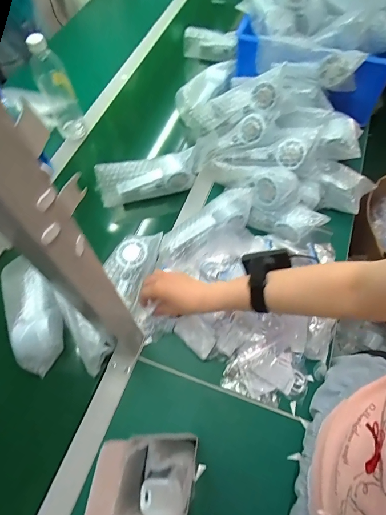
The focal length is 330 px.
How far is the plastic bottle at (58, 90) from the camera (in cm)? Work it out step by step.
Edges: (31, 33), (79, 139)
Real size ≈ 25.9 cm
Size in pixels = √((79 − 31)² + (139 − 33)²) = 116 px
Depth = focal length × real size / size in pixels = 330 × 25.9 / 116 = 73.7 cm
